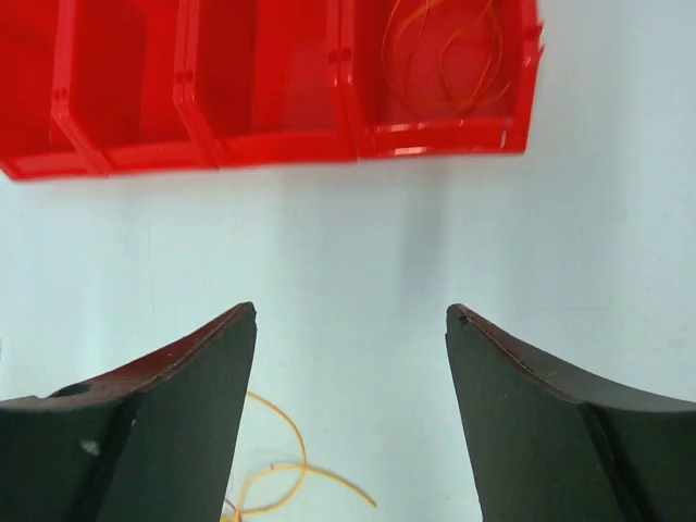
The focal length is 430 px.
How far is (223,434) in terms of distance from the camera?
0.370ft

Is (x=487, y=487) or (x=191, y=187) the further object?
(x=191, y=187)

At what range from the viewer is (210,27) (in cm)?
32.8

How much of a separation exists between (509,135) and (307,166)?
16.4cm

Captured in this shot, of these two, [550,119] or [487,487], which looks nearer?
[487,487]

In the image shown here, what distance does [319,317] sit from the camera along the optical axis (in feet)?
1.16

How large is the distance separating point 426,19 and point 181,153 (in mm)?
229

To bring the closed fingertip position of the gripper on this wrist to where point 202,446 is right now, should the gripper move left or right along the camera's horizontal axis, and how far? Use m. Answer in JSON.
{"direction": "left", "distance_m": 0.034}

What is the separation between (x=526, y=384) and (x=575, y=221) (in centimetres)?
25.9

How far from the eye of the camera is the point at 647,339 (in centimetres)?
28.4

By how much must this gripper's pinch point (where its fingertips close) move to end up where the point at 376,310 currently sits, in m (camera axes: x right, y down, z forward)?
(0.020, 0.020, 0.190)

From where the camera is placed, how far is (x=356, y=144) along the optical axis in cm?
31.6

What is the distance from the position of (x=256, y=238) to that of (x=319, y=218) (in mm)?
61

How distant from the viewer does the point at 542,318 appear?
304 mm

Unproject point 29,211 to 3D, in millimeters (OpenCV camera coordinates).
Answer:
(-349, -57, 455)

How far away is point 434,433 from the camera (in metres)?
0.32

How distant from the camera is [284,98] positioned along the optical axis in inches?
14.51

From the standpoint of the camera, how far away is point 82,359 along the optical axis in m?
0.42

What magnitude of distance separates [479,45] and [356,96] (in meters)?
0.12

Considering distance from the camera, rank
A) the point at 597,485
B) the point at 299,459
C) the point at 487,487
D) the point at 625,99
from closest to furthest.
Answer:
the point at 597,485 < the point at 487,487 < the point at 625,99 < the point at 299,459

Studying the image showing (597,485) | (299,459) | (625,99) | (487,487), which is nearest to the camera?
(597,485)

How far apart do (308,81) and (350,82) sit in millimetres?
98

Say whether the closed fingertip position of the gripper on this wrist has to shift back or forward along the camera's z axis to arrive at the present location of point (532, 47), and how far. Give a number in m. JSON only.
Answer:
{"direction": "forward", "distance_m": 0.097}

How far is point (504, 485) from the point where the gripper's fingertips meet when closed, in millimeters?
74

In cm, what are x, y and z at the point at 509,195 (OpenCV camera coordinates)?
(11.6, -5.1, 31.4)

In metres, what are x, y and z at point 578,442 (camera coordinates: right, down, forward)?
(0.033, 0.026, 0.062)

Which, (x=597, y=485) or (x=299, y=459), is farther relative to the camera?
(x=299, y=459)
